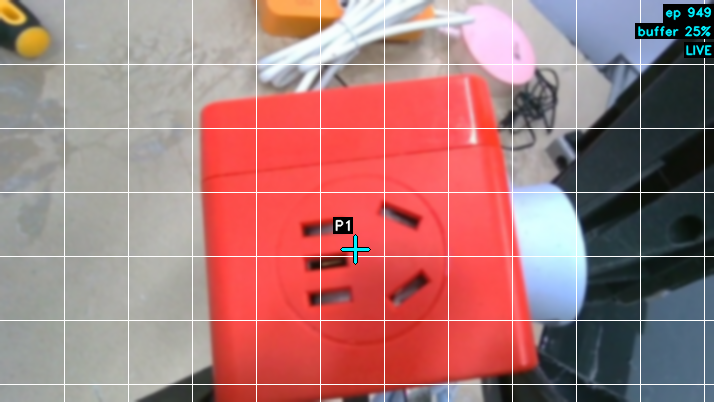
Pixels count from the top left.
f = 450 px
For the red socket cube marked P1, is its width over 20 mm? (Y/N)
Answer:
Y
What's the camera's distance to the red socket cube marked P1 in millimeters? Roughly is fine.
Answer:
79 mm
